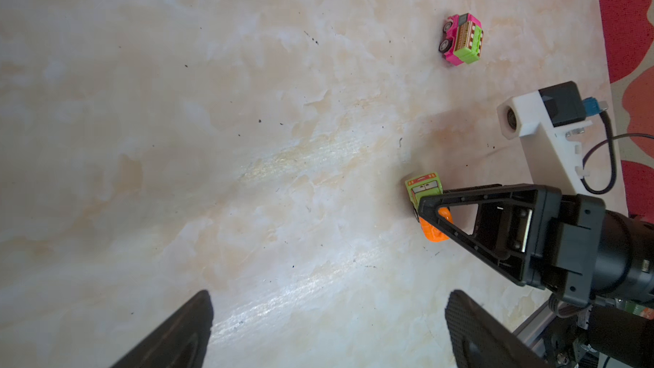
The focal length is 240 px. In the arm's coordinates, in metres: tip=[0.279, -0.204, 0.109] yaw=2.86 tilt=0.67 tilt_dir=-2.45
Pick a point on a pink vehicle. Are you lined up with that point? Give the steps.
Pink vehicle: at (462, 30)
Going straight down, the gripper lands at: (275, 243)
Gap right in the image ≈ 0.181 m
Gap up in the image ≈ 0.187 m
Image right, in the arm's axes = (cos(yaw), sin(yaw)) = (cos(2.86), sin(2.86)) = (-0.961, 0.278)
Image up, in the arm's axes = (-sin(yaw), cos(yaw)) = (-0.278, -0.961)
Move = gap right × image right + gap up × image up = 0.181 × (-0.961, 0.278) + 0.187 × (-0.278, -0.961) = (-0.226, -0.129) m
New position = tip + move = (0.279, -0.204) + (-0.226, -0.129) = (0.053, -0.333) m
Length of the move = √((-0.226)² + (-0.129)²) = 0.260 m
Lined up (within 0.02 m)? 0.260 ≥ 0.02, so no
